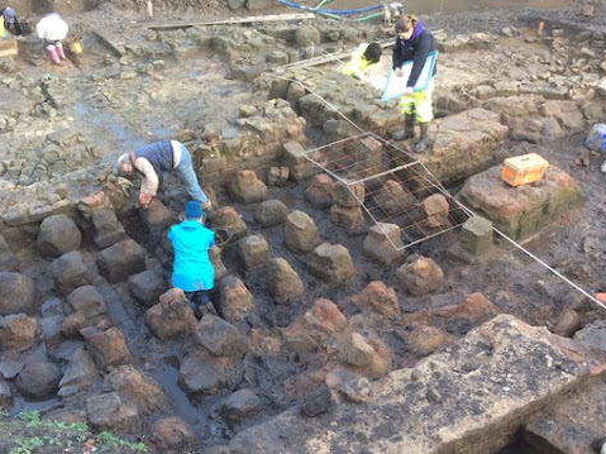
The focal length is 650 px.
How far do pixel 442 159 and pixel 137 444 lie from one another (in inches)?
192

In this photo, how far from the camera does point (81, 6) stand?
12.8 m

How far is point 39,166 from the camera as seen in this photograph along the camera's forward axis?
7464 mm

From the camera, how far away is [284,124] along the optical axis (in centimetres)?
787

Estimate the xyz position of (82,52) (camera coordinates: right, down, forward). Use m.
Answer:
(-3.62, -2.87, 10.51)

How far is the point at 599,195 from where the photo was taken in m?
7.63

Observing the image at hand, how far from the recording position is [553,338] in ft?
16.4

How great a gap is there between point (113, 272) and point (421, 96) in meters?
3.80

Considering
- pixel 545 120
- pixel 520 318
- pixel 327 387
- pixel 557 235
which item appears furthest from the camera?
pixel 545 120

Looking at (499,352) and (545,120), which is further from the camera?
(545,120)

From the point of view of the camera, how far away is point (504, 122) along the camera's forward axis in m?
8.74

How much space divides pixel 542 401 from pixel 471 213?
2.69 metres

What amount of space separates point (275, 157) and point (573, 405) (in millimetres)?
4484

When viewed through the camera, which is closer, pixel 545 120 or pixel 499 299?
pixel 499 299

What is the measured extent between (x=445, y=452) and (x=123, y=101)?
6.69 metres

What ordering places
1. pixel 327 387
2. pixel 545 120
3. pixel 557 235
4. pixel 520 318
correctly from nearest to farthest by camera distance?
pixel 327 387 < pixel 520 318 < pixel 557 235 < pixel 545 120

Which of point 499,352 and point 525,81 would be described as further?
point 525,81

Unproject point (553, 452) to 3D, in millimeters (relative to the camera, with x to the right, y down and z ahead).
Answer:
(1662, 1498, 4431)

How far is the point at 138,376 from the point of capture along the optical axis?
4851mm

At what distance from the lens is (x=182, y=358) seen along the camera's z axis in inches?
214

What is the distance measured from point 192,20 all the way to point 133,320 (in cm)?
757

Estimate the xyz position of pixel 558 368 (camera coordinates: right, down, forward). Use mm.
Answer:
(1775, 987, 4641)

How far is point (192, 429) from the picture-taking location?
4.68 meters
